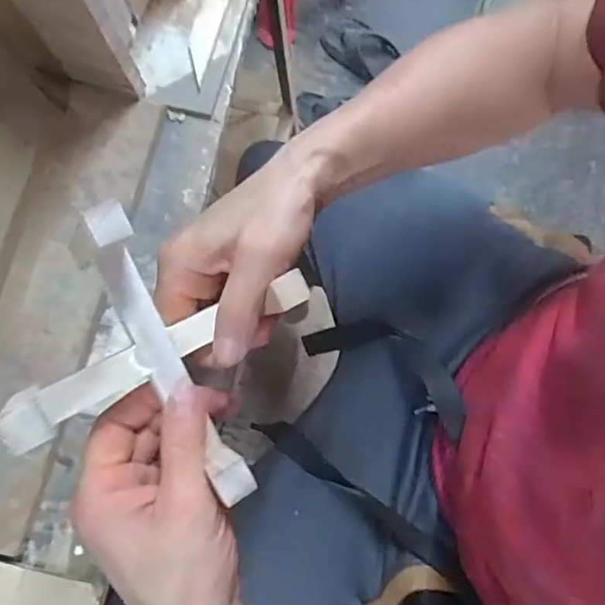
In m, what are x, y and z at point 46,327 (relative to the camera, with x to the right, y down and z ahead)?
(-0.242, 0.023, 0.523)

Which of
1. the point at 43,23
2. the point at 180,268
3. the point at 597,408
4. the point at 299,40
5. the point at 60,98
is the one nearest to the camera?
the point at 597,408

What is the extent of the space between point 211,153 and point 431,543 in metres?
0.436

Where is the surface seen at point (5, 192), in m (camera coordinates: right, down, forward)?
(-0.289, -0.107, 0.533)

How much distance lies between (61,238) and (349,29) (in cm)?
99.1

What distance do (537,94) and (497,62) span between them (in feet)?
0.130

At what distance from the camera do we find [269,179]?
1.056 ft

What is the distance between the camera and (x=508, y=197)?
1239 millimetres

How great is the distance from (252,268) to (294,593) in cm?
34.8

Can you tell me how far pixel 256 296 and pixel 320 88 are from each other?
1.090 meters

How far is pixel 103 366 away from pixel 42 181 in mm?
332

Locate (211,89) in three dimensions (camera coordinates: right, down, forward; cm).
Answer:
(-9.7, -22.9, 58.2)

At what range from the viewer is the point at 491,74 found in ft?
1.178

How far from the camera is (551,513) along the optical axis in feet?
0.926

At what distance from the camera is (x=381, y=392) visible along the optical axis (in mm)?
553

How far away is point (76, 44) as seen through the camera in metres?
0.515

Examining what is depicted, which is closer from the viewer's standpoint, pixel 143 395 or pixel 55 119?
pixel 143 395

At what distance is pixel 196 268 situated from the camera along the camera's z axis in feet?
1.009

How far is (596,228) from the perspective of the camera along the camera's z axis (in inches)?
47.84

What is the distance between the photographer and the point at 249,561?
1.682 ft

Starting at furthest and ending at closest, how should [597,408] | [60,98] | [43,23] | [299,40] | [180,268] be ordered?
[299,40] > [60,98] > [43,23] > [180,268] > [597,408]

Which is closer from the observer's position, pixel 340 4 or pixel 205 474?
pixel 205 474

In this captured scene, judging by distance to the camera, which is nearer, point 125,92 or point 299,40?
point 125,92
